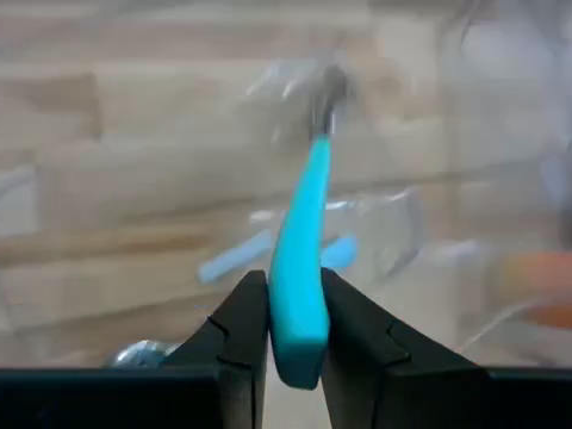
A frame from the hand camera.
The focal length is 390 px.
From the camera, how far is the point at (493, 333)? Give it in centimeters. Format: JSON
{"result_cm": 25.9}
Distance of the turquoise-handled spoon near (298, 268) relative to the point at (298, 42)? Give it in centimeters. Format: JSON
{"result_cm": 19.0}
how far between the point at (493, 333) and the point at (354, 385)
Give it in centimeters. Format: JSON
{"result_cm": 23.0}
